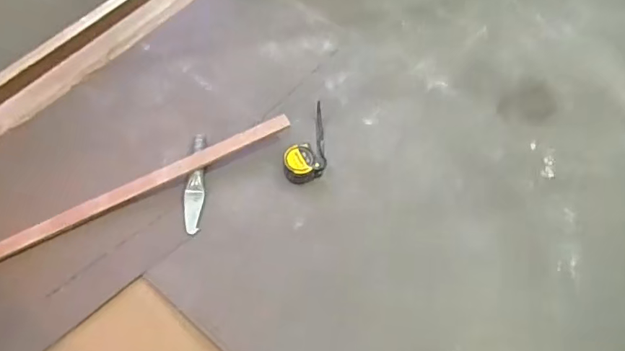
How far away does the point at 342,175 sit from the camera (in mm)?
899

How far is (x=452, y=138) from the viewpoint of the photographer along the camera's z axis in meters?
0.918

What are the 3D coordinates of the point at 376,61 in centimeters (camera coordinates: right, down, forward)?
(14.6, -26.0, 105.9)

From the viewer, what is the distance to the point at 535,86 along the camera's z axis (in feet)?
3.290

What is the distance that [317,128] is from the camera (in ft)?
3.183

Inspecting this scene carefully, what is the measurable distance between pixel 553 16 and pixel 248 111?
0.717m

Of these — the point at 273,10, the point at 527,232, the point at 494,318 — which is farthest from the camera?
the point at 273,10

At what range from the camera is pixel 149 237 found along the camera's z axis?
859mm

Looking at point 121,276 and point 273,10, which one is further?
point 273,10

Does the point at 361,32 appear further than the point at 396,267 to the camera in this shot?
Yes

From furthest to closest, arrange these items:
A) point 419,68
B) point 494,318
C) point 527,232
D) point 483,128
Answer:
point 419,68 > point 483,128 > point 527,232 > point 494,318

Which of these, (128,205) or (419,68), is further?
(419,68)

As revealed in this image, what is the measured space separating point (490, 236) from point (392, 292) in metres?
0.198

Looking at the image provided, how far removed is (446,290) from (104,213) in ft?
2.024

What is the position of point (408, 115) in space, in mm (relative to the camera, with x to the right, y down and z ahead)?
(199, -125, 971)

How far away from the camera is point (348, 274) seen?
2.539ft

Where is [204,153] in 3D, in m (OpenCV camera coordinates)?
(-0.211, -0.045, 0.924)

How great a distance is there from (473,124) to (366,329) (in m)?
0.452

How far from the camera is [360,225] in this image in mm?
822

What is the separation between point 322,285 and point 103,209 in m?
0.427

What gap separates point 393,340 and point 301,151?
0.371m

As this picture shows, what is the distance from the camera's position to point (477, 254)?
781mm

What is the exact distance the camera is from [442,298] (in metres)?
0.747
